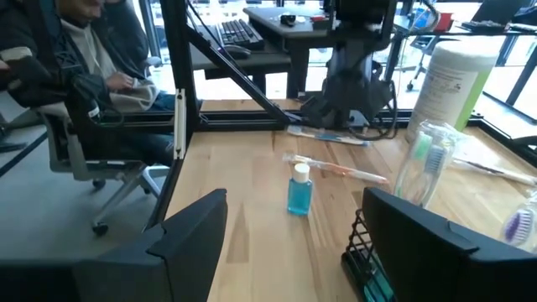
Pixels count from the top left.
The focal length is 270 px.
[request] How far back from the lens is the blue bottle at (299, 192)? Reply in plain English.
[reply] Roughly 0.411 metres from the viewpoint.
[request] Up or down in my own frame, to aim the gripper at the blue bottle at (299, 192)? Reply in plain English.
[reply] It's down.
